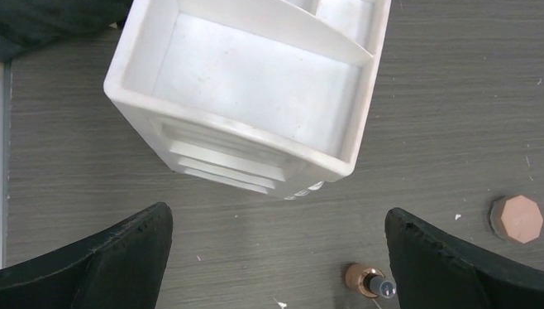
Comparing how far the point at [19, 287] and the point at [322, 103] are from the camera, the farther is the point at [322, 103].
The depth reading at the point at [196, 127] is 226 mm.
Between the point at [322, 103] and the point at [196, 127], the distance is 110 mm.
